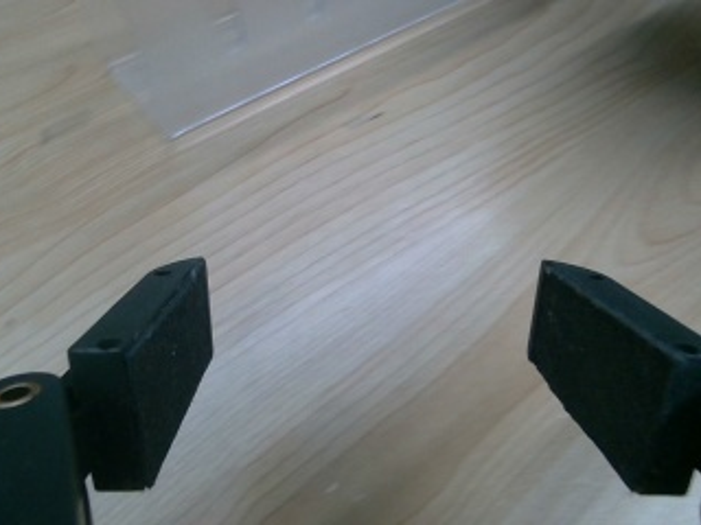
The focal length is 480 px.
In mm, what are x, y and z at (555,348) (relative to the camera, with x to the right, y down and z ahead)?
(46, 19, 109)

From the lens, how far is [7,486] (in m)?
0.049

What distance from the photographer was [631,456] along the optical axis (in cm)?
8.2

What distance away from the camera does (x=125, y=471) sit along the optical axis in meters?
0.074

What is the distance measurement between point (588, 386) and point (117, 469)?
0.282 ft

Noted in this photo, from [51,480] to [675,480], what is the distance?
91mm

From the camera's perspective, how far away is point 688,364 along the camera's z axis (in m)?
0.073

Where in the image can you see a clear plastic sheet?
(268,49)

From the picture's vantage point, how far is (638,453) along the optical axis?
8.1 centimetres

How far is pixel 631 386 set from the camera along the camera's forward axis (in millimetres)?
82

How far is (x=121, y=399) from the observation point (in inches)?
2.77

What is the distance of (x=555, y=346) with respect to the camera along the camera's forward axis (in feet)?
0.358

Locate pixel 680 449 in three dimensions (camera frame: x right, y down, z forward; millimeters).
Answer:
(52, 30, 78)
